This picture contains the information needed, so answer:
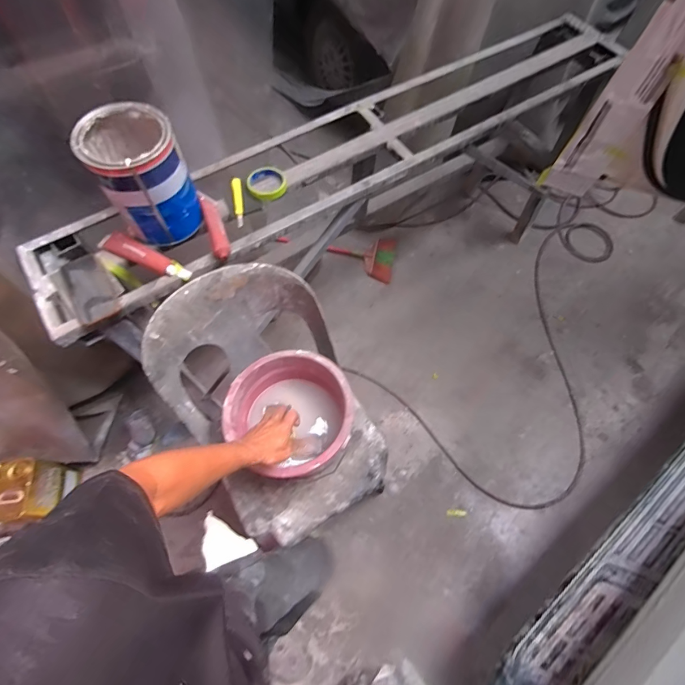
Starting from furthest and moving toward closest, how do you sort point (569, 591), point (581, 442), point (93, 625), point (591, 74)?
point (581, 442)
point (591, 74)
point (569, 591)
point (93, 625)

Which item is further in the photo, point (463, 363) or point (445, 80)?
point (463, 363)

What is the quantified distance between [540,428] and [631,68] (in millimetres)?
1144

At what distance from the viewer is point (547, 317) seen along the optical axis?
170.9 cm

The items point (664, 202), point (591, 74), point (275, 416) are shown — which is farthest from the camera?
point (664, 202)

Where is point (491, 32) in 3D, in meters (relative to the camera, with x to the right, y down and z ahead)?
(0.601, -1.253, 1.522)

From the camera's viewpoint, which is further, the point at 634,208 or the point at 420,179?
the point at 634,208

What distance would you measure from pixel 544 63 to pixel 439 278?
0.86 m

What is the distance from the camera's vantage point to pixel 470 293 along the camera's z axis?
68.82 inches

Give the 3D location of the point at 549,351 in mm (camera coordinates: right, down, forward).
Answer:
(901, 41, 1635)

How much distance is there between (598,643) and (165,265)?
1249 mm

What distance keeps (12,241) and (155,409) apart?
0.82 meters

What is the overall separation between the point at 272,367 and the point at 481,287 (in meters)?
1.23

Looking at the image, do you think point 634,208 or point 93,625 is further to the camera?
point 634,208

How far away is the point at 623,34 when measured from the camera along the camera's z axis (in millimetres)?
1663

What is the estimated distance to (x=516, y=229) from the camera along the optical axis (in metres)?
1.88

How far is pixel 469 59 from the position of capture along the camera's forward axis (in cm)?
120.0

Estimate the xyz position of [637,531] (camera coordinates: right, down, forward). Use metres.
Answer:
(0.719, 0.461, 0.917)

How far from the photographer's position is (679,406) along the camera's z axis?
1.52 metres

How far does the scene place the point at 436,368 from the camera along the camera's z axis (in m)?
1.60

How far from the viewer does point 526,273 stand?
181.8cm

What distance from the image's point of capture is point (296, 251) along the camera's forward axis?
4.405 feet

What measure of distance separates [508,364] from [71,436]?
1623mm
